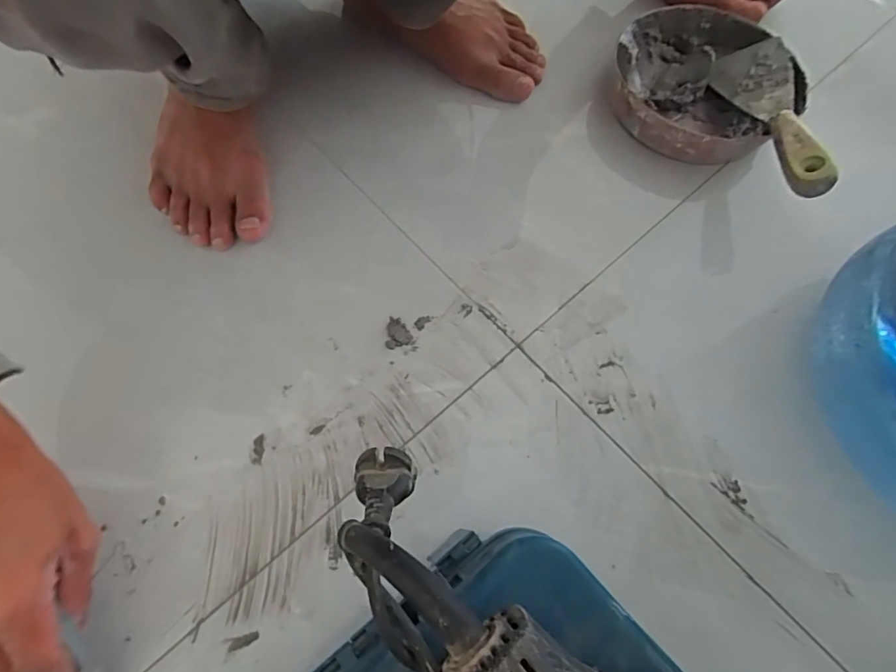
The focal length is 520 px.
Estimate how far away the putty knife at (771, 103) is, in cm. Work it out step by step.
Opposite edges: (749, 45), (812, 198)
Physical span parallel to the image plane ≈ 14.7 cm
Span in the image = √((812 - 749)² + (198 - 45)²) = 165 px
Distance from the camera = focal length · physical span / span in the image = 520 · 14.7 / 165 = 46.3 cm
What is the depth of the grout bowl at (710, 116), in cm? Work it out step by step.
Opposite edges: (620, 36), (771, 35)
Physical span parallel to the image plane ≈ 14.9 cm
Span in the image = √((771 - 620)² + (36 - 35)²) = 151 px
Distance from the camera = focal length · physical span / span in the image = 520 · 14.9 / 151 = 51.3 cm
